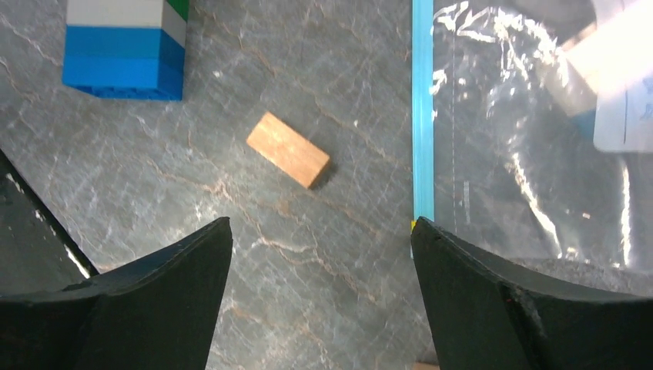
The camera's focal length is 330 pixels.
Approach-axis distance from fingertips to the blue strip located at column 92, row 42, please. 0.122m
What side-to-side motion aligns the claw with the blue strip located at column 92, row 42? Left: 0.147m
